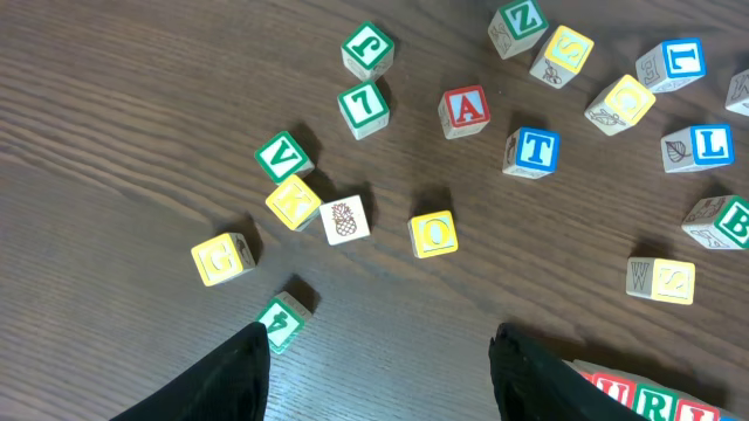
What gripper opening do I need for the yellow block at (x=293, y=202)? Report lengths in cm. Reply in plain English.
The yellow block at (x=293, y=202) has a width of 3.2cm.
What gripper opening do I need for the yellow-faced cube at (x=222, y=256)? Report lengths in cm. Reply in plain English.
The yellow-faced cube at (x=222, y=256) has a width of 3.7cm.
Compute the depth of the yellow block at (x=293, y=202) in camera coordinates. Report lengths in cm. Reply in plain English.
The estimated depth of the yellow block at (x=293, y=202) from the camera is 27.5cm.
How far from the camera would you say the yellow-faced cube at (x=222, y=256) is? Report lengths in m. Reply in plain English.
Along the camera's viewing axis, the yellow-faced cube at (x=222, y=256) is 0.271m out.
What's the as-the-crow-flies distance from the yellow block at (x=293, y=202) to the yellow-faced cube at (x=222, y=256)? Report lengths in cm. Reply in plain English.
The distance separating the yellow block at (x=293, y=202) and the yellow-faced cube at (x=222, y=256) is roughly 6.3cm.
